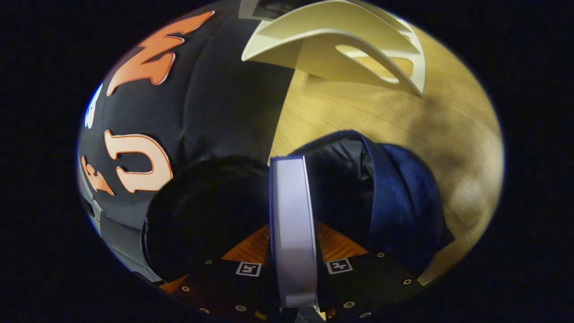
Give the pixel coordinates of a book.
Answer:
(291, 211)

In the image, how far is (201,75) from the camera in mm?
251

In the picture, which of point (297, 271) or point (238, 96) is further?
point (238, 96)

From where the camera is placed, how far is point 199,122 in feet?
1.109

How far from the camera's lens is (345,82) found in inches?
7.78

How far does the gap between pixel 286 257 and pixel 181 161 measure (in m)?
0.465

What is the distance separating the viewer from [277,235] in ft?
0.311

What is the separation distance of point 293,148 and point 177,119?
13.60 inches

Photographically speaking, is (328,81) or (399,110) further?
(328,81)

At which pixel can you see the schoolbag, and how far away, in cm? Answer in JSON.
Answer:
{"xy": [403, 197], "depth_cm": 10.0}

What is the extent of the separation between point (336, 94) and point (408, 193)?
0.716ft

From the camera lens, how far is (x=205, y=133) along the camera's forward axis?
36.9cm

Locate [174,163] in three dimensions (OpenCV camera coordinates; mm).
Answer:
(-375, -7, 364)

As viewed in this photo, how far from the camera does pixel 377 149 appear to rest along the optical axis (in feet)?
0.429

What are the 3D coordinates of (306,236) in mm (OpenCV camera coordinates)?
(13, 59, 93)

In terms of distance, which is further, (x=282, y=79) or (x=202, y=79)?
(x=282, y=79)

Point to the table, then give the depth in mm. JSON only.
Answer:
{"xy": [358, 112], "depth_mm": 179}

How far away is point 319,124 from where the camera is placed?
10.70 inches

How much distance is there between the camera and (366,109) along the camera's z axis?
166 mm

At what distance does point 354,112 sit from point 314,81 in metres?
0.173

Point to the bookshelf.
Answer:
[341, 49]
